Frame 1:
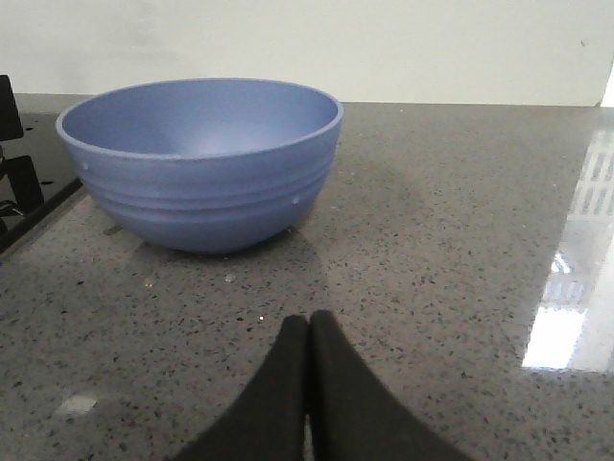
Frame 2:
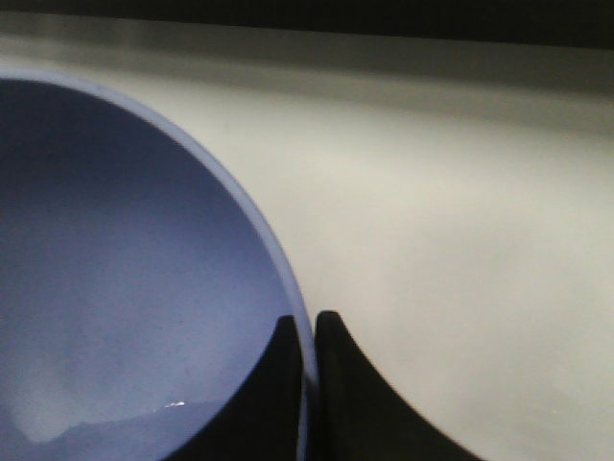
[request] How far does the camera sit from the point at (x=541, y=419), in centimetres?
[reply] It's roughly 34.1 cm from the lens.
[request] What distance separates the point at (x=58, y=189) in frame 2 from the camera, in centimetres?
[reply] The camera is 14.4 cm from the point at (x=58, y=189) in frame 2.
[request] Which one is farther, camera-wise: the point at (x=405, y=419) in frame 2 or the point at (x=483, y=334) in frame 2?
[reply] The point at (x=483, y=334) in frame 2 is further.
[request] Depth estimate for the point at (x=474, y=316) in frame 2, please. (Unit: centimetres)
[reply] 34.0 cm.
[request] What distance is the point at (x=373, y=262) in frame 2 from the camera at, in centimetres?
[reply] That's 36.6 cm.
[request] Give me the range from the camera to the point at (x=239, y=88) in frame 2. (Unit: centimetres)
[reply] Looks like 37.4 cm.
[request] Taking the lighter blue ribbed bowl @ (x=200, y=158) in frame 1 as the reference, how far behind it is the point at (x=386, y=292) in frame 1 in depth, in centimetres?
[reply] It's 4.2 cm deeper.
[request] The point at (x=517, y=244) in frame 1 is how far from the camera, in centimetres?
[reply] 27.7 cm, roughly.
